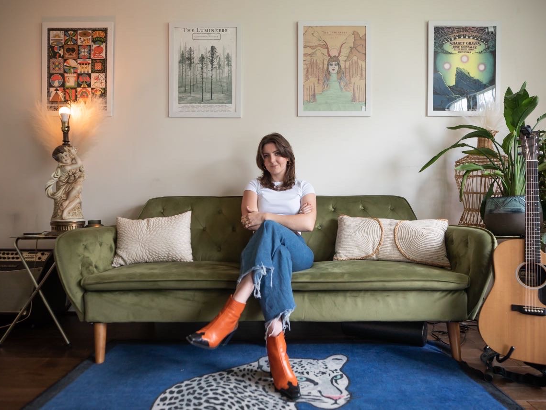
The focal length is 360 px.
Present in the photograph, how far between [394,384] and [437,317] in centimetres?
39

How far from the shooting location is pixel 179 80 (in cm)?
268

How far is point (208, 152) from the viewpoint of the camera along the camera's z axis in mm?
2698

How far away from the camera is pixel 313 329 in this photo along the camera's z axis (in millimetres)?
2263

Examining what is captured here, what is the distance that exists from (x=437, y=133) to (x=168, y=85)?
6.60ft

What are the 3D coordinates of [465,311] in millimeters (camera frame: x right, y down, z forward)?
(905, 499, 1692)

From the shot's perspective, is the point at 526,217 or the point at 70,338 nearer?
the point at 526,217

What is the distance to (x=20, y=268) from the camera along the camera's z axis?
229 centimetres

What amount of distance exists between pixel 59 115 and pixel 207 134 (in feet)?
3.62

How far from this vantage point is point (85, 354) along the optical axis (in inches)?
74.1

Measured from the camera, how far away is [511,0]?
2.66 m

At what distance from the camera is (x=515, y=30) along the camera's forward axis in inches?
105

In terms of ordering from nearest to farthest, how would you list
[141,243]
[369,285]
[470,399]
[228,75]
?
[470,399] < [369,285] < [141,243] < [228,75]

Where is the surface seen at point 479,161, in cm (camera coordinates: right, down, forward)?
(139, -30, 242)

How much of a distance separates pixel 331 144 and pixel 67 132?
1837mm

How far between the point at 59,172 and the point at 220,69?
1302 millimetres

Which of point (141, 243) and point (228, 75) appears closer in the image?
point (141, 243)

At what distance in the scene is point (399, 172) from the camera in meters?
2.67

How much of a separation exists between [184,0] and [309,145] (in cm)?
141

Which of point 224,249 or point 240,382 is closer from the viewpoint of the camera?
point 240,382

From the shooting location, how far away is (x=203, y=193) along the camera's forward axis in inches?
107

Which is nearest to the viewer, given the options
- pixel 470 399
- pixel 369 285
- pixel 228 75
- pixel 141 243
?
pixel 470 399

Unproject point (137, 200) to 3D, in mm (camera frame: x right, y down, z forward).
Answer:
(-1002, -30, 2716)
